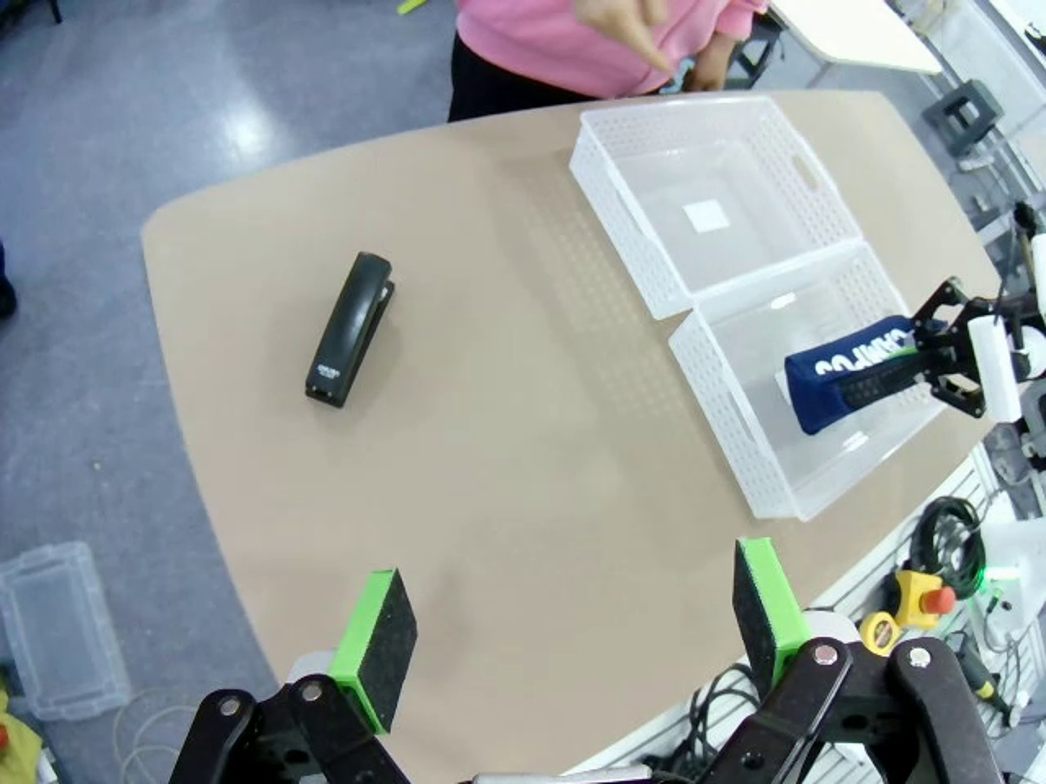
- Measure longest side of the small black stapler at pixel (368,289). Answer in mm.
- My estimate is 119 millimeters.
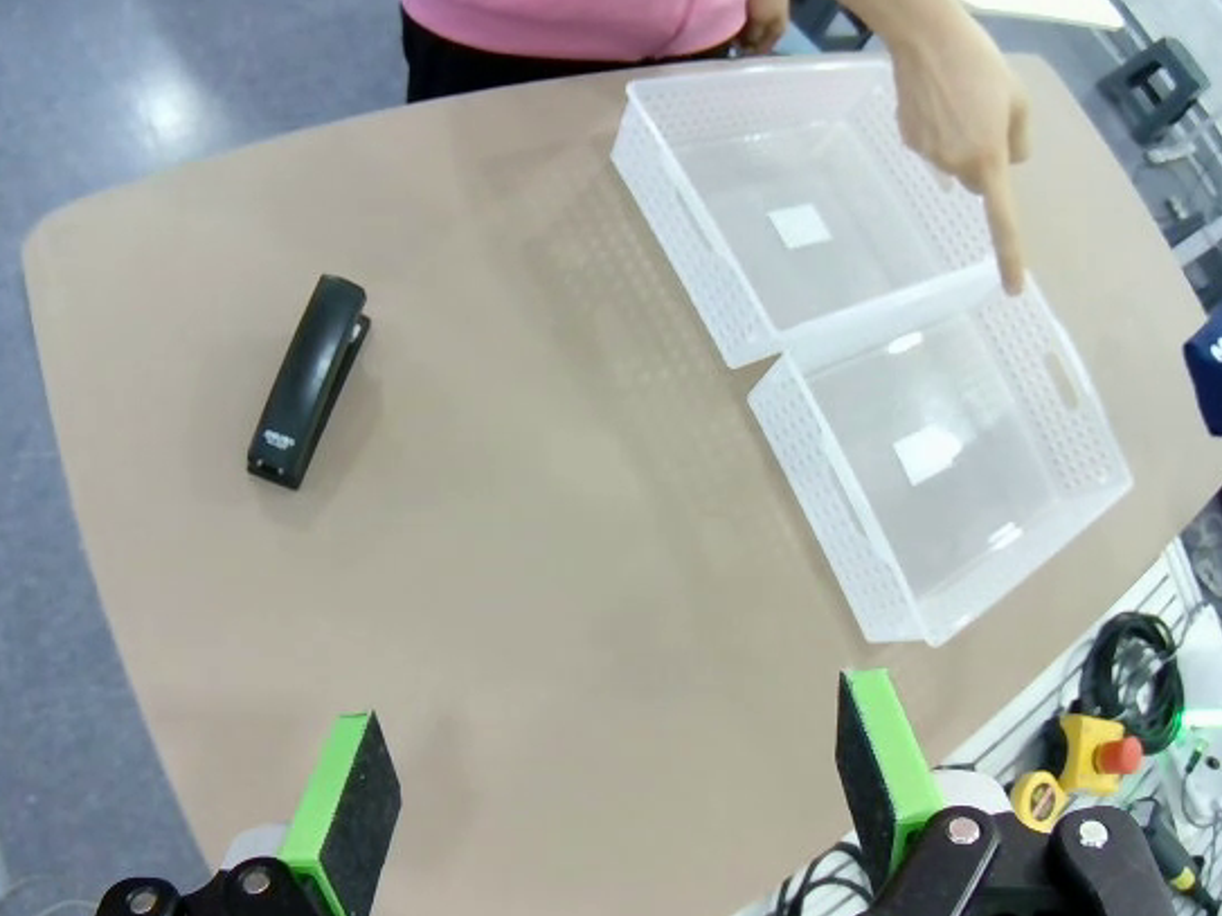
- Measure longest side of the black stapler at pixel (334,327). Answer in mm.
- My estimate is 119 millimeters.
